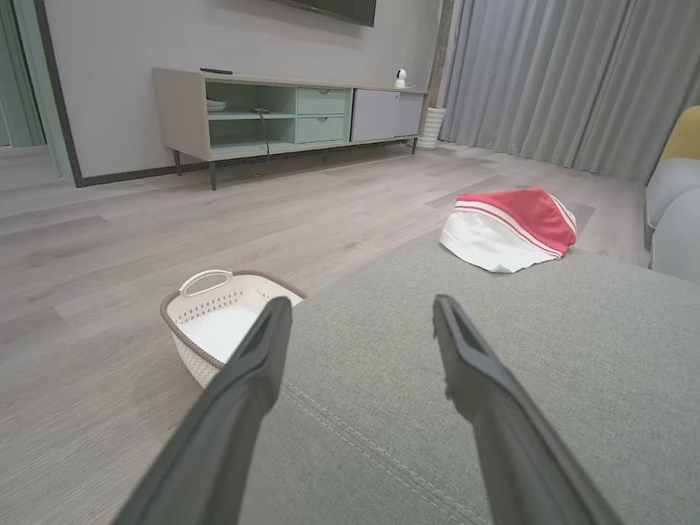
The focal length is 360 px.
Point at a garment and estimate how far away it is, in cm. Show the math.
Position in the image: (508, 232)
Edges: (440, 237), (575, 225)
Size in pixels = √((575 - 440)² + (237 - 225)²) = 136 px
Real size ≈ 19.9 cm
Depth = focal length · real size / size in pixels = 360 · 19.9 / 136 = 52.7 cm
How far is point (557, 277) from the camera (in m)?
0.417
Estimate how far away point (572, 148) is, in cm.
331.4
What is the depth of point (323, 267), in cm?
118.0
